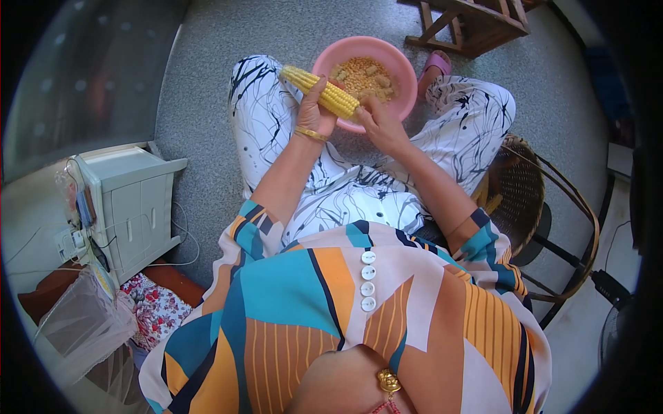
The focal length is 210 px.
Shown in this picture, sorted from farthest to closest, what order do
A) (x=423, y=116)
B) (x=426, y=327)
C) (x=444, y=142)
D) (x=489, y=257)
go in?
(x=423, y=116)
(x=444, y=142)
(x=489, y=257)
(x=426, y=327)

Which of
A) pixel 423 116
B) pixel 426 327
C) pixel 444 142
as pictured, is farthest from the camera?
pixel 423 116

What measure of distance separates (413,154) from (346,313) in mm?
253

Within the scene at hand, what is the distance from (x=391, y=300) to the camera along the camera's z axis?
152 millimetres

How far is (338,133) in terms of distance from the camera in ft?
2.34

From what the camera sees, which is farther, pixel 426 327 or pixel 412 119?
pixel 412 119

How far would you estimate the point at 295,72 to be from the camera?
31.5cm

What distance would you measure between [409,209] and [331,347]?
22.9 cm

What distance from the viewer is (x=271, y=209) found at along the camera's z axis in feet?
1.00

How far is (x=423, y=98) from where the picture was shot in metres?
0.62

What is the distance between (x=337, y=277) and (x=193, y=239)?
1011mm

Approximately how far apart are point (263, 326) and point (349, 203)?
19.7 cm

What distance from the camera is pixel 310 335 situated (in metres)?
0.15

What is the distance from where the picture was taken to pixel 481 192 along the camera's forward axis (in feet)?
1.99

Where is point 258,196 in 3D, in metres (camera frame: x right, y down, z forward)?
(-0.097, -0.006, 0.311)

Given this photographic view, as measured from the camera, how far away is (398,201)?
300 millimetres

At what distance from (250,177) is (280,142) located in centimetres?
7.7

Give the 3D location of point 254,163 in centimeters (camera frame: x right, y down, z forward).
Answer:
(-11.3, -6.1, 33.6)

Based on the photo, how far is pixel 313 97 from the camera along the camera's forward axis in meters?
0.31

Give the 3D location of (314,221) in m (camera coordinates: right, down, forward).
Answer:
(-0.012, 0.029, 0.294)

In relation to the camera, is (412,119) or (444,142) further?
(412,119)

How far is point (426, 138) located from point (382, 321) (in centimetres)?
32.7

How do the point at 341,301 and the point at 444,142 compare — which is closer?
the point at 341,301
